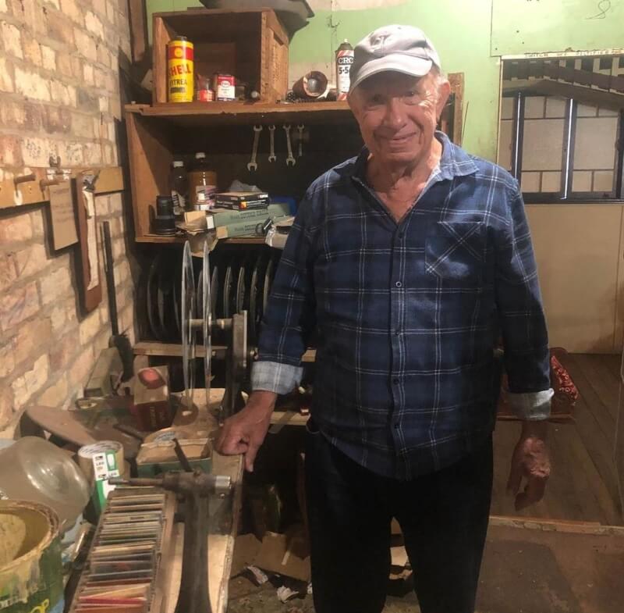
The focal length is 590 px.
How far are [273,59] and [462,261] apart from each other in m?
1.21

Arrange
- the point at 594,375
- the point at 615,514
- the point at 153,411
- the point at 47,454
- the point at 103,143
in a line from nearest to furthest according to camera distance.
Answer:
the point at 47,454, the point at 153,411, the point at 103,143, the point at 615,514, the point at 594,375

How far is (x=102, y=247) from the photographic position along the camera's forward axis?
6.21ft

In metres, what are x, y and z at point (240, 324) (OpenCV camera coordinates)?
(-0.17, 0.04, 1.43)

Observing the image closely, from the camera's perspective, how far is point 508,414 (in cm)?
325

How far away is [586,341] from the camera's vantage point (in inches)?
176

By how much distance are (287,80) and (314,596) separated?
5.88 ft

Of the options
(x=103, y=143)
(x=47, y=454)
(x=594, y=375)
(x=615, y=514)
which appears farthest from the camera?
(x=594, y=375)

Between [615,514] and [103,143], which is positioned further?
[615,514]

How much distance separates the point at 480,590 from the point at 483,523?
0.96m

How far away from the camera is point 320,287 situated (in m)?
1.25

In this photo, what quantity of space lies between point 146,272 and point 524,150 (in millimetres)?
3593

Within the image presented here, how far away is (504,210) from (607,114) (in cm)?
415

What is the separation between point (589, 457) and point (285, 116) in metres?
2.19

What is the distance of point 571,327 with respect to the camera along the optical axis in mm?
4473

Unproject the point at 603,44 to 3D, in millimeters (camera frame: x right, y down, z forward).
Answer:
(1065, -955, 2146)

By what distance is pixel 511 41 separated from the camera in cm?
217

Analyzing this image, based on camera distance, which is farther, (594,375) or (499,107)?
(594,375)

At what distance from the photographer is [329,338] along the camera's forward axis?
1249 mm

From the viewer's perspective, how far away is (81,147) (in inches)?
68.3

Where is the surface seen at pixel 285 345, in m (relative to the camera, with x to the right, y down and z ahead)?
(-0.06, 0.09, 1.32)

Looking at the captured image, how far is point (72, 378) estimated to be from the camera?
1702mm

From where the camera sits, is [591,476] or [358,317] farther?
[591,476]
